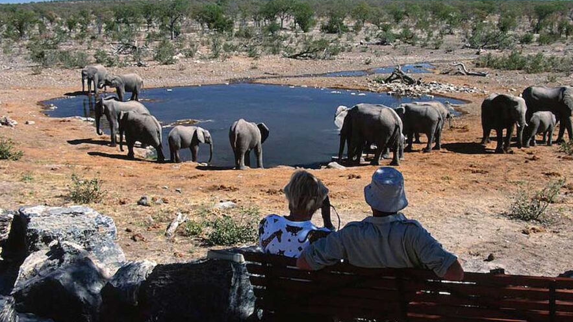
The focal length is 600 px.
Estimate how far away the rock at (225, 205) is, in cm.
888.3
